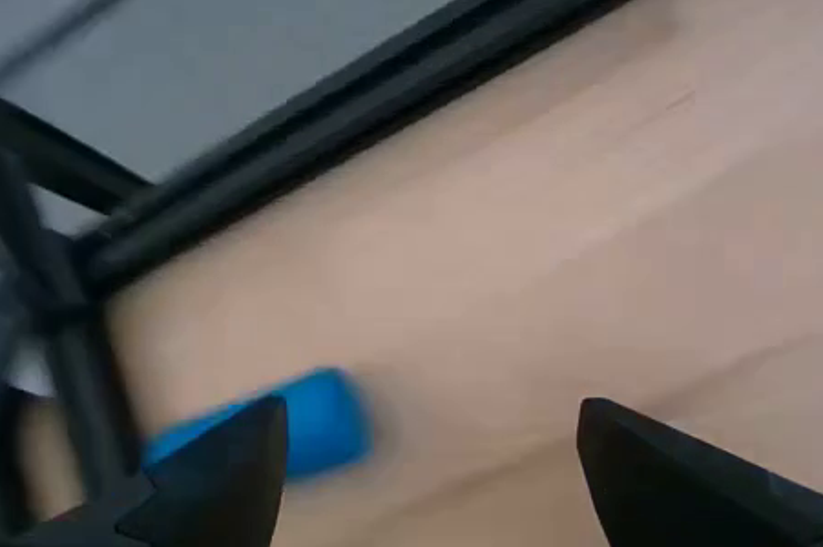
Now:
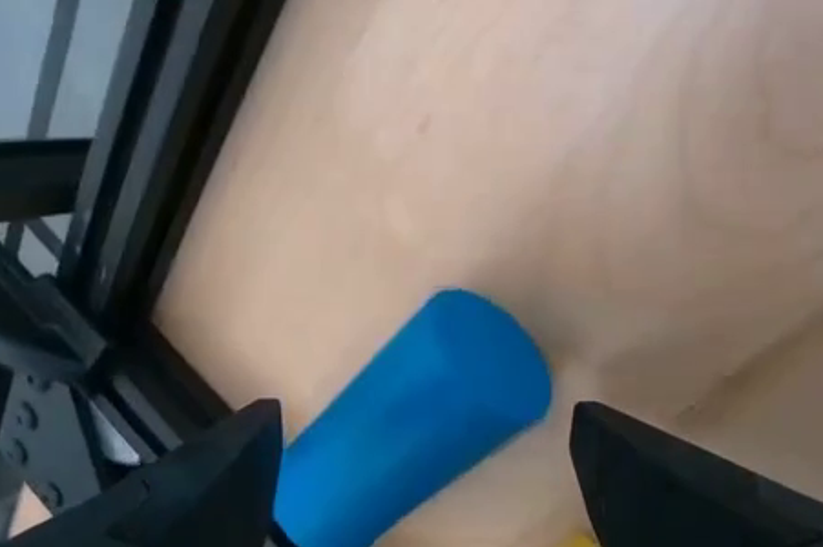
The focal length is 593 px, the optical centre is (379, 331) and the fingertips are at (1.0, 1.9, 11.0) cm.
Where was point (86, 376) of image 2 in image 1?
[46, 313]
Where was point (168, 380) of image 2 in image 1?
[105, 350]
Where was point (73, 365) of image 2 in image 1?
[48, 299]
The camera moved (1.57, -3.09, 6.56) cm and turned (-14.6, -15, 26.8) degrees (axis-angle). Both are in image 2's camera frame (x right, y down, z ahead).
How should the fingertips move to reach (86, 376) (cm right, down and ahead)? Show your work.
In image 1: (46, 313)
Lens distortion: small
Without the rotation = (46, 313) rotated by (14.6, 15, -26.8) degrees = (213, 279)
Disparity in x = 213 - 86 = 127 px
Pixels from centre = 213 - 379 = -166 px
Depth = (focal length × move right - pixels from centre × move ahead) / disparity = (593 × 1.57 - (-166) × 6.56) / 127 = (931.01 - (-1088.96)) / 127 = 2019.97 / 127 = 15.9 cm
Right of the camera = (x - centre x) × depth / focal length = (86 - 379) × 15.9 / 593 = -7.9 cm
Down from the camera = (y - centre y) × depth / focal length = (376 - 331) × 15.9 / 593 = 1.2 cm
Offset = (right, down, depth) - fingertips = (-7.9, 1.2, 15.9) - (1.0, 1.9, 11.0) = (-8.9, -0.7, 4.9) cm
Between the fingers? no
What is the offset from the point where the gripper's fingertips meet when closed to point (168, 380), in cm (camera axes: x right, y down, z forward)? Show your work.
In image 1: (105, 350)
Lens distortion: small
Without the rotation = (105, 350) rotated by (14.6, 15, -26.8) degrees = (273, 285)
Disparity in x = 273 - 168 = 105 px
Pixels from centre = 273 - 379 = -106 px
Depth = (focal length × move right - pixels from centre × move ahead) / disparity = (593 × 1.57 - (-106) × 6.56) / 105 = (931.01 - (-695.36)) / 105 = 1626.37 / 105 = 15.5 cm
Right of the camera = (x - centre x) × depth / focal length = (168 - 379) × 15.5 / 593 = -5.5 cm
Down from the camera = (y - centre y) × depth / focal length = (380 - 331) × 15.5 / 593 = 1.3 cm
Offset = (right, down, depth) - fingertips = (-5.5, 1.3, 15.5) - (1.0, 1.9, 11.0) = (-6.5, -0.6, 4.5) cm
Between the fingers? no
